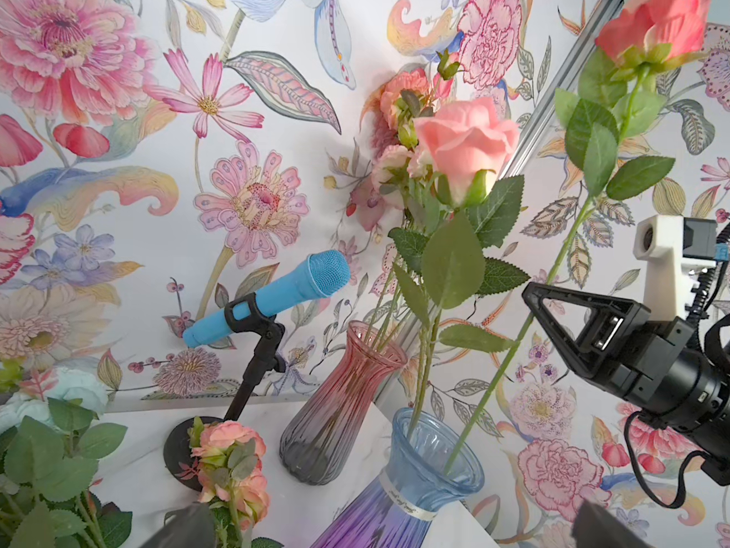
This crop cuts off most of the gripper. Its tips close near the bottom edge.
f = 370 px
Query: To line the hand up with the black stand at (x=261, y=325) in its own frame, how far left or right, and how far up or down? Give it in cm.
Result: 15.7 to the left, 12.0 down
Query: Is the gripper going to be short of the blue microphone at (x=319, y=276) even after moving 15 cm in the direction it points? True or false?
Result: True.
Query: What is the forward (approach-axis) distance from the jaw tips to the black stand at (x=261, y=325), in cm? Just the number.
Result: 32.6
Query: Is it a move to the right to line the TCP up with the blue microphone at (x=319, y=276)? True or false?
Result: False.
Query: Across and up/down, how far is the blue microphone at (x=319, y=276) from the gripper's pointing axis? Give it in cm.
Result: 8.0 to the left, 5.8 down
